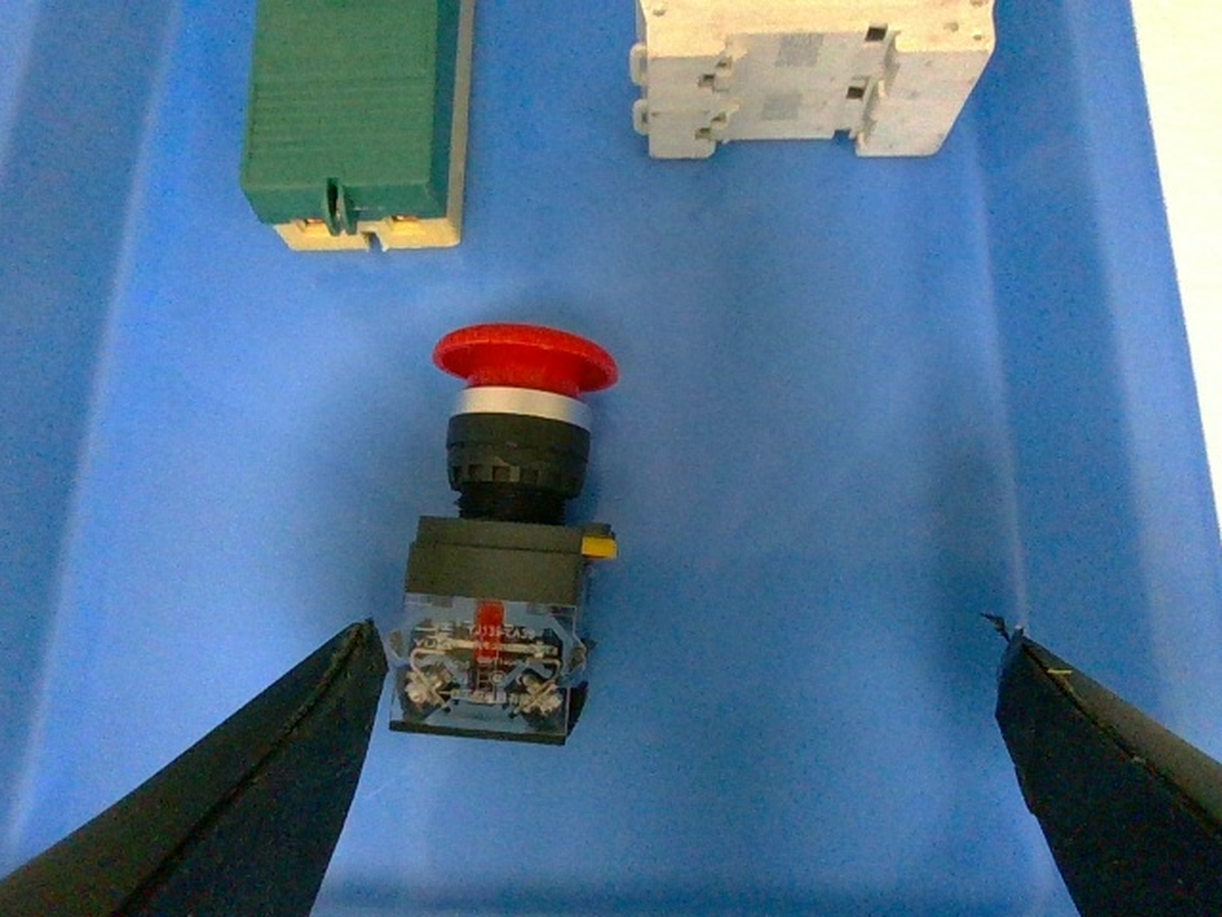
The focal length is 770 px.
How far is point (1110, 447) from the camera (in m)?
0.146
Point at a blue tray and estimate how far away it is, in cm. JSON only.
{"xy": [860, 480], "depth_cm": 17.4}
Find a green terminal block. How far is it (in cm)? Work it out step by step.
Pixel: (358, 115)
Edge pixels: (245, 125), (466, 125)
Apparent size = 466 - 245 = 221 px
Real size: about 5.0 cm
Distance = focal length * real size / apparent size = 770 * 5.0 / 221 = 17.4 cm
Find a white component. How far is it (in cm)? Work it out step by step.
Pixel: (812, 79)
Edge pixels: (632, 80), (976, 80)
Apparent size = 976 - 632 = 344 px
Real size: about 7.6 cm
Distance = focal length * real size / apparent size = 770 * 7.6 / 344 = 17.0 cm
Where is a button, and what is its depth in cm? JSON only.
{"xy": [501, 545], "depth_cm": 14.1}
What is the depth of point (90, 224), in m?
0.184
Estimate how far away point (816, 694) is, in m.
0.163
